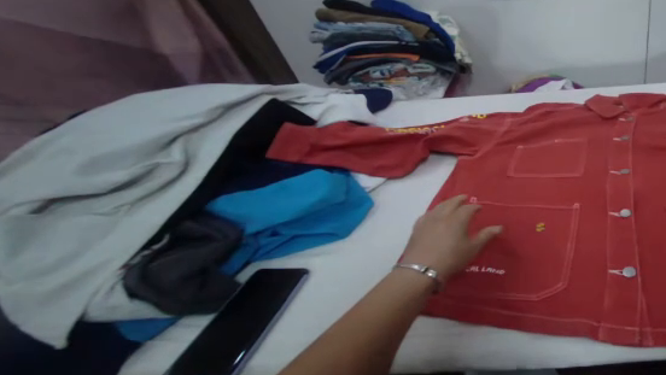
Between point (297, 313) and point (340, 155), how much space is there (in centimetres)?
32.7

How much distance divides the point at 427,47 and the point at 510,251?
1.043 metres

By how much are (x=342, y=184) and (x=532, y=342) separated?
42.3 cm

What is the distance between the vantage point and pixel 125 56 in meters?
1.620

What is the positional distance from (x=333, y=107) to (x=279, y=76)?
1.709 metres

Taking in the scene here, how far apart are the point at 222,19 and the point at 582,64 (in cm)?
170.8

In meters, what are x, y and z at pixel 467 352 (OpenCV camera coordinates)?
(0.131, 0.232, 0.420)

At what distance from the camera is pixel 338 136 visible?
2.555 feet

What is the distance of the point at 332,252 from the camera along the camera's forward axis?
65.3 centimetres

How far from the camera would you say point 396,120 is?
0.970m

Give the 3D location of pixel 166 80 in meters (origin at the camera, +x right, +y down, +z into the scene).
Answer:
(-0.595, -0.577, 1.939)

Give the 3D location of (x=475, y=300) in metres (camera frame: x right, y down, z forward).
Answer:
(0.153, 0.180, 0.455)

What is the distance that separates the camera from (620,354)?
33.0cm

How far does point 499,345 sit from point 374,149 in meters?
0.486

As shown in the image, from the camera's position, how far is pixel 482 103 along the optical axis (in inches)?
36.47

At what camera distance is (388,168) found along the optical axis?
750 mm

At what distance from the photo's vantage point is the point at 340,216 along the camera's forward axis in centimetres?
66.7

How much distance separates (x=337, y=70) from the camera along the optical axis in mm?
1404
